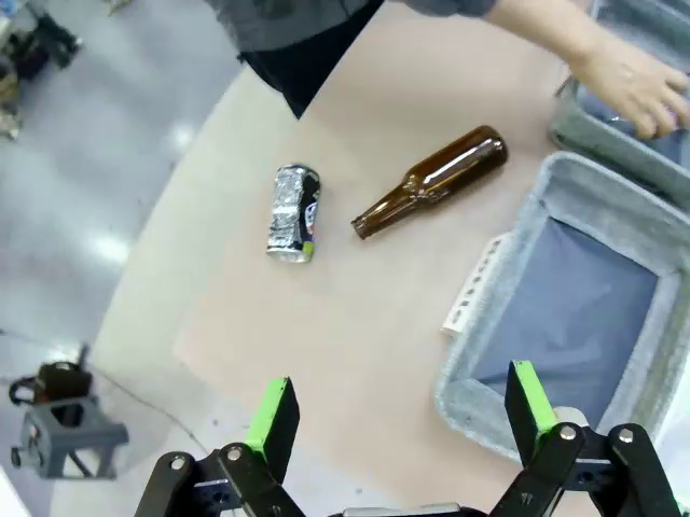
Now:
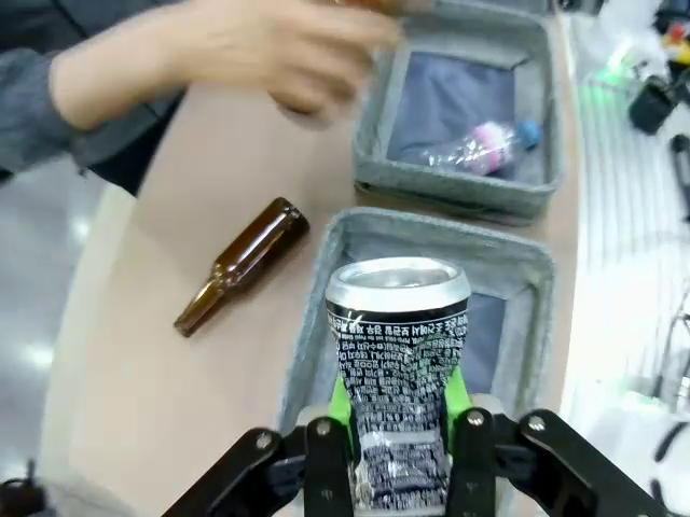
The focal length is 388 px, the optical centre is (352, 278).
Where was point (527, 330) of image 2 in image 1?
[671, 308]
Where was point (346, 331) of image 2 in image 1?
moved
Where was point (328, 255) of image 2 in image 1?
[540, 190]
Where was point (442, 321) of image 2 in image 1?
moved
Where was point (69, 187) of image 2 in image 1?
[181, 87]
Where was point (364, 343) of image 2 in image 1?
moved
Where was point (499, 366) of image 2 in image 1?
[643, 335]
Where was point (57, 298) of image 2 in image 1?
[151, 192]
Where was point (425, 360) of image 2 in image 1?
moved
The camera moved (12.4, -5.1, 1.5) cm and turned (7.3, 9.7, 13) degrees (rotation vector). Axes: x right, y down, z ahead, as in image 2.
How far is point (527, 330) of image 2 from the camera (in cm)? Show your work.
In image 1: (671, 308)
Lens distortion: too large to triangulate
Depth by eye ≈ 38.4 cm
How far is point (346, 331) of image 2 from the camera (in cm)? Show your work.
In image 1: it moved, so can't triangulate
Depth by eye ≈ 11.6 cm
